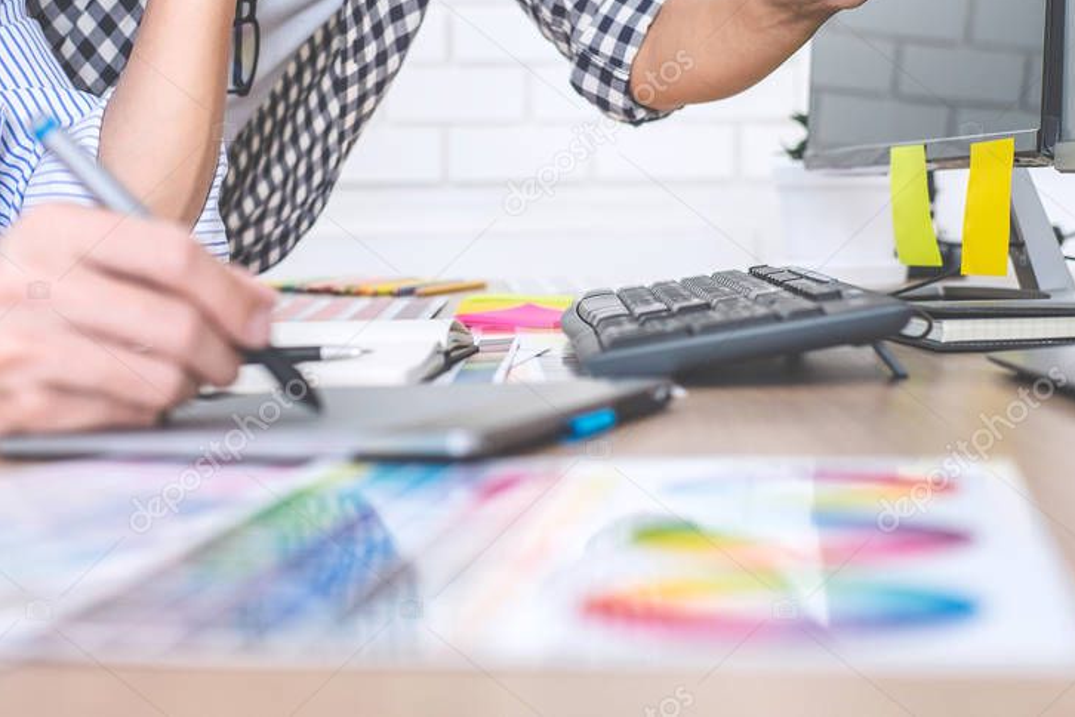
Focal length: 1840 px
(1) How long is the black pen near [138, 209] in reality (centimetres)?
Solution: 16.0
(2) I'm trying to tell which is farther from the camera, the black keyboard or the tablet device near [370, 422].
Solution: black keyboard
